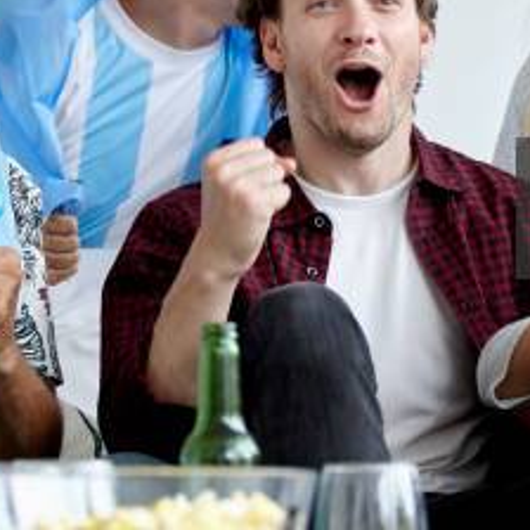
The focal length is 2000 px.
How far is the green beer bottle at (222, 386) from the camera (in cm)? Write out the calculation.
Endpoints: (222, 322), (219, 465)
Physical size ~ 8.9 cm
Size in pixels = sqrt((222 - 219)**2 + (465 - 322)**2) = 143 px
Distance from the camera = focal length * physical size / size in pixels = 2000 * 8.9 / 143 = 124.5 cm
